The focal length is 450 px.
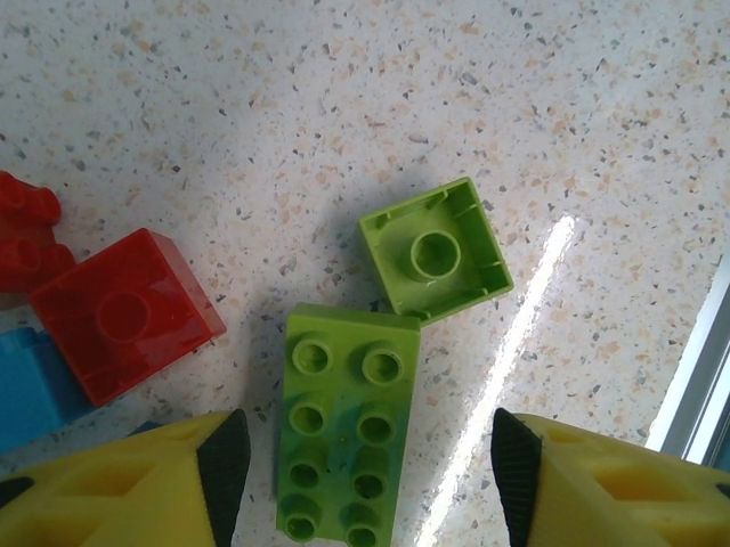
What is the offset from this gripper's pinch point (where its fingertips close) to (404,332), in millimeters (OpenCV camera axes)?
(8, -21, 8)

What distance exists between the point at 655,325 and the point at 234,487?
0.135 m

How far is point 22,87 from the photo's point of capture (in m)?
0.128

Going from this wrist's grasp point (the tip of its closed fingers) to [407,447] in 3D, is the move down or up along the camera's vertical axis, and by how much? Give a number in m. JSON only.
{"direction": "down", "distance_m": 0.018}

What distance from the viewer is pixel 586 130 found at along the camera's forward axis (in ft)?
0.475

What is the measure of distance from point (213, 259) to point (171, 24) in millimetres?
73

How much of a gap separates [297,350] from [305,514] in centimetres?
4.3

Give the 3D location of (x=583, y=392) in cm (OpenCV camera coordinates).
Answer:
(6.9, 3.8, 13.9)

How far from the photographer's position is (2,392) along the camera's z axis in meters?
0.094

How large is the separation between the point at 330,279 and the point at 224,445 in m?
0.063

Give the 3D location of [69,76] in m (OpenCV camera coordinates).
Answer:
(-0.088, -0.058, 0.130)

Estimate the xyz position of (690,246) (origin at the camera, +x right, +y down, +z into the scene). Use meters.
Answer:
(0.108, -0.009, 0.146)

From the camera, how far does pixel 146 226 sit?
0.130 m

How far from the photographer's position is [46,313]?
104 millimetres

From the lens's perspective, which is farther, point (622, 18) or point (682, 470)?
point (622, 18)

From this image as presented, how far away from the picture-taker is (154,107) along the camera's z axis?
13.2 centimetres

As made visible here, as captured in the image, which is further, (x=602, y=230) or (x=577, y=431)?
(x=602, y=230)

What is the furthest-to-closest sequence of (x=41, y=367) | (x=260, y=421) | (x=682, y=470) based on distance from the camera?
(x=260, y=421) → (x=41, y=367) → (x=682, y=470)

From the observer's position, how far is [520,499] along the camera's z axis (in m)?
0.079

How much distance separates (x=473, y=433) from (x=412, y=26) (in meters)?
0.129

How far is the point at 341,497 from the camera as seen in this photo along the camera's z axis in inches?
4.43

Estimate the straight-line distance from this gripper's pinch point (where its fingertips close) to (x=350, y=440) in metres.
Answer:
0.018

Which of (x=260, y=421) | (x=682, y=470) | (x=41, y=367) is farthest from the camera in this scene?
(x=260, y=421)

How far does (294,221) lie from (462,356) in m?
0.066

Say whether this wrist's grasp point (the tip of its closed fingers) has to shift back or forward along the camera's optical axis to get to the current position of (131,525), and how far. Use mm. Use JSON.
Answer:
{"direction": "back", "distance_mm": 41}

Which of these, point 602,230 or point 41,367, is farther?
point 602,230

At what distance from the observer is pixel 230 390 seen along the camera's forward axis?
0.129m
